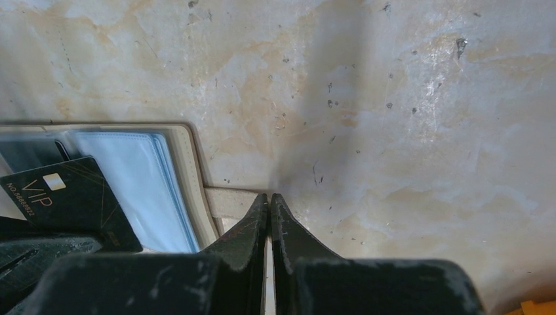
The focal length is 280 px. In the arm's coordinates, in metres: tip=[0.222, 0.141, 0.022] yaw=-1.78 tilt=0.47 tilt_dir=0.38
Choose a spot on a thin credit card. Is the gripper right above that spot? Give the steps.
Thin credit card: pixel (60, 193)
Where the gripper would land: (275, 188)
Error right in the picture ≈ -0.135 m
Error up in the picture ≈ -0.014 m
Picture right, in the arm's axes = (cos(yaw), sin(yaw)) = (cos(-1.78), sin(-1.78)) = (-0.208, -0.978)
Picture up, in the arm's axes = (-sin(yaw), cos(yaw)) = (0.978, -0.208)
Move = error right * picture right + error up * picture up = -0.135 * (-0.208, -0.978) + (-0.014) * (0.978, -0.208) = (0.014, 0.135) m
New position = tip + move = (0.222, 0.141) + (0.014, 0.135) = (0.236, 0.276) m
Length of the move = sqrt(0.014^2 + 0.135^2) = 0.136 m
Lined up (within 0.02 m)? 0.136 >= 0.02, so no
